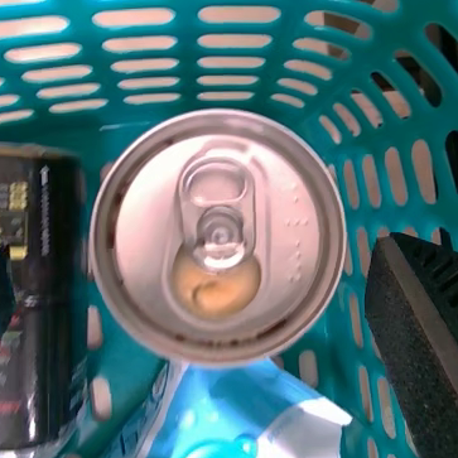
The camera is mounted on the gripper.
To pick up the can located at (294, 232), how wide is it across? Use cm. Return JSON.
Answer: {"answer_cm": 5.6}
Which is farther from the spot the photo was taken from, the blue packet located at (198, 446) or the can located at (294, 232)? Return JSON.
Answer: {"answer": "blue packet"}
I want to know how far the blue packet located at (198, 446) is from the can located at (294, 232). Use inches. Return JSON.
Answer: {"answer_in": 5.2}
